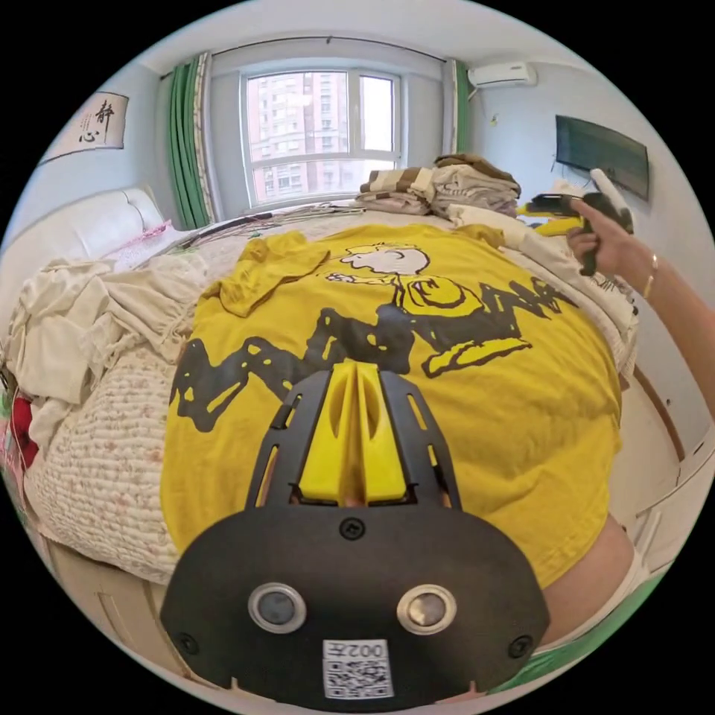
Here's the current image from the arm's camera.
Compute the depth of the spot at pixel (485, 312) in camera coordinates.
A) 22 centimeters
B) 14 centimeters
A)
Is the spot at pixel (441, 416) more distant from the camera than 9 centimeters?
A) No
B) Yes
B)
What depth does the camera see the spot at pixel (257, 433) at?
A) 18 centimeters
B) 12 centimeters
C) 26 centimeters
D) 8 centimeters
B)
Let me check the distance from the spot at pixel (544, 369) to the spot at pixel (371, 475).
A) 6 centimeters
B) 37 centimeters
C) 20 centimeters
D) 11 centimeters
C)
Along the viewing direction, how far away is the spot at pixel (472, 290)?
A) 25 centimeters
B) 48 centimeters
A)
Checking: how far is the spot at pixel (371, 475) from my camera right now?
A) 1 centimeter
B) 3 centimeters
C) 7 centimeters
C)
